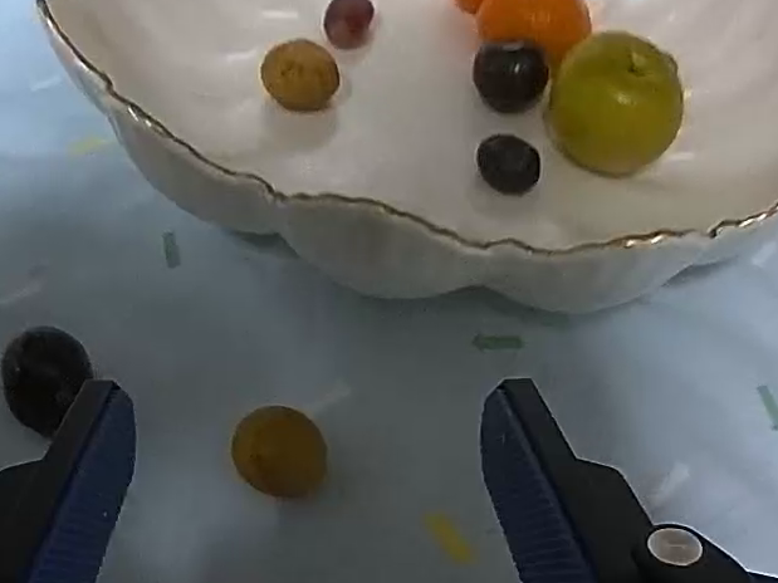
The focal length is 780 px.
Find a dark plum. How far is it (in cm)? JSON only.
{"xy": [44, 373], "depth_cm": 18.2}
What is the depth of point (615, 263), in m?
0.161
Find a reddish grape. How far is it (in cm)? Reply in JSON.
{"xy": [351, 19], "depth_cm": 31.4}
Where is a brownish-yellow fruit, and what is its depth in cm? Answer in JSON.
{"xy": [279, 451], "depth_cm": 17.5}
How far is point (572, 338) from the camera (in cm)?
21.6
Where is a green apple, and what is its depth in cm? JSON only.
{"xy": [616, 101], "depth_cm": 23.9}
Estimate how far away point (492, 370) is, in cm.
20.9
